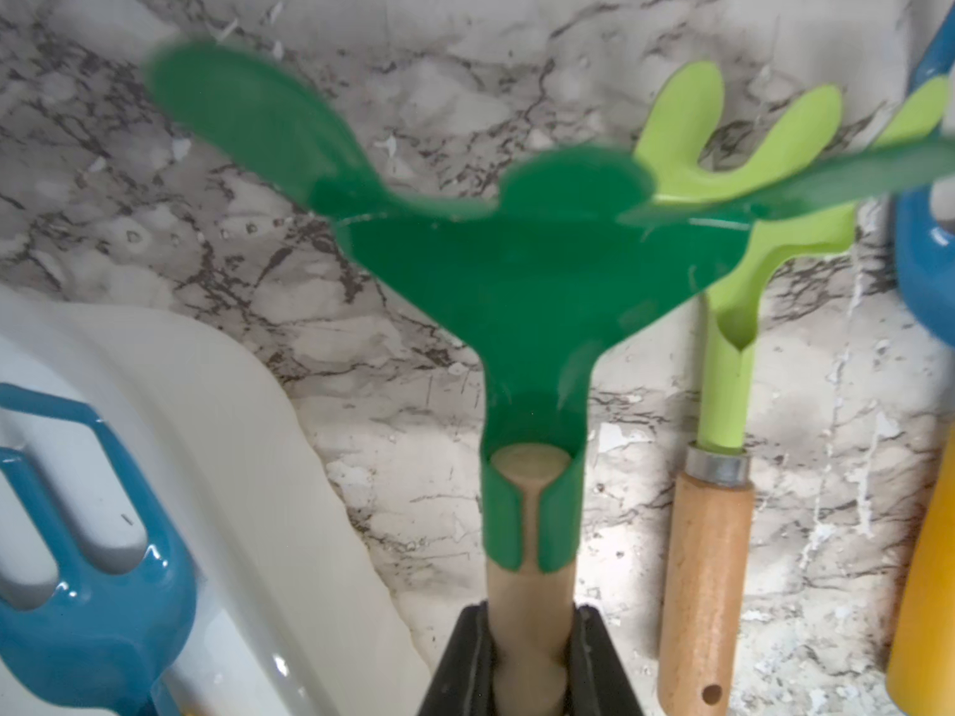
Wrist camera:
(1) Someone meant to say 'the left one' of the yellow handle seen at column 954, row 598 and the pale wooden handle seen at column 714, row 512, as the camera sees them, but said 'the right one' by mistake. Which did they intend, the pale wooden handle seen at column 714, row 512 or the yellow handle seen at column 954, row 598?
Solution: The pale wooden handle
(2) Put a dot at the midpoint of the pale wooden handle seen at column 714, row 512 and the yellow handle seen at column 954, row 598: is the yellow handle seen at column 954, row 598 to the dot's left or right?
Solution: Right
